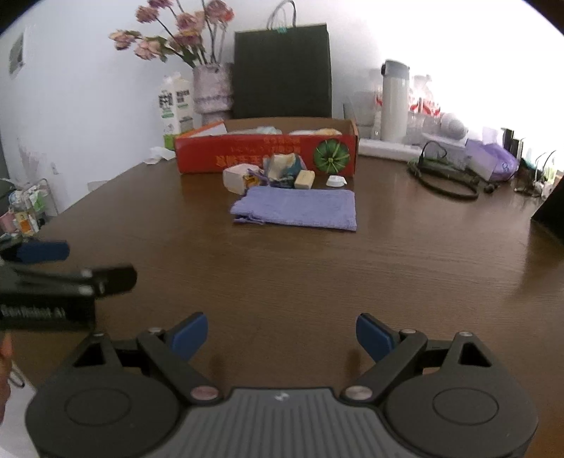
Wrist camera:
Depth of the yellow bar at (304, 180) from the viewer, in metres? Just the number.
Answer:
0.361
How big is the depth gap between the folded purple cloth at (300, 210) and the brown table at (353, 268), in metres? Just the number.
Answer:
0.079
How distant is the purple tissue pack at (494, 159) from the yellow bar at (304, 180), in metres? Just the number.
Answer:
0.451
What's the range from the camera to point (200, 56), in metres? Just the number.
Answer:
0.549
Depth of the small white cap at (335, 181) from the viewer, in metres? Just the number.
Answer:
0.372
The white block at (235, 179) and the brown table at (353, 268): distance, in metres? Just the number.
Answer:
0.215
